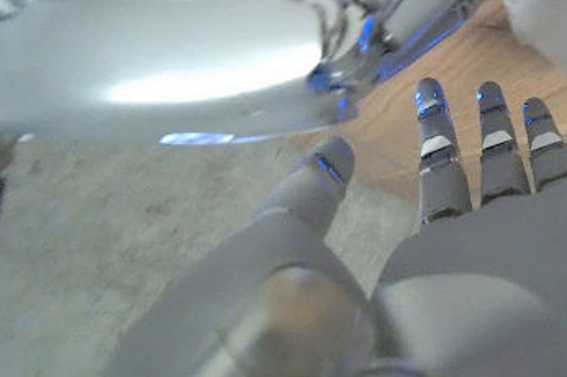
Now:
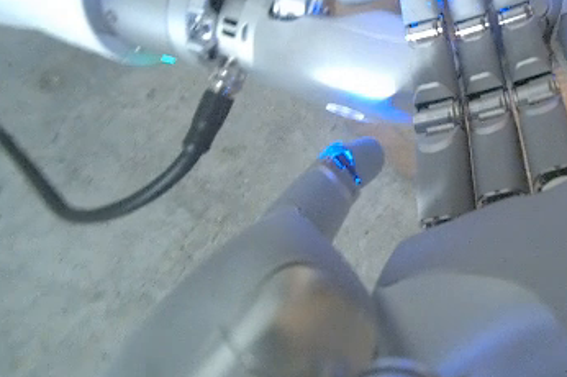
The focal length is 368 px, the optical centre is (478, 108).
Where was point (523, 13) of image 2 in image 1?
moved
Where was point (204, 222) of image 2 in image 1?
[143, 296]
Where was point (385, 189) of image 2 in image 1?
[353, 204]
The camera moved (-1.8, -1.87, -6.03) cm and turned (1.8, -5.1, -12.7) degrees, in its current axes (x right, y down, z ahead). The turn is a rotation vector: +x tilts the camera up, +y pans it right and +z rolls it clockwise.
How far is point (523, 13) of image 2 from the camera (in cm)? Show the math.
In image 1: it moved, so can't triangulate
Depth ≈ 12.2 cm
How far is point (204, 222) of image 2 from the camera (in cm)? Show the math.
In image 1: (143, 296)
Lens distortion: small, but non-square pixels can throw off triangulation
Depth ≈ 67.6 cm
